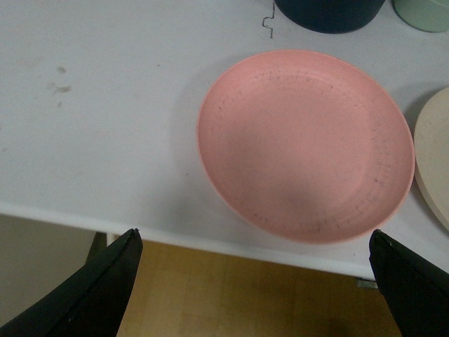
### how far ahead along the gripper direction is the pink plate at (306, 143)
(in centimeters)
20.7 cm

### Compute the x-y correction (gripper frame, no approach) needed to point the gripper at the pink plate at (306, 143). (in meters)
Right: 0.082 m, then down: 0.058 m

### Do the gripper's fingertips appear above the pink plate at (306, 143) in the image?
No

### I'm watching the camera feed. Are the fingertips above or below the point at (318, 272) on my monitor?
Above

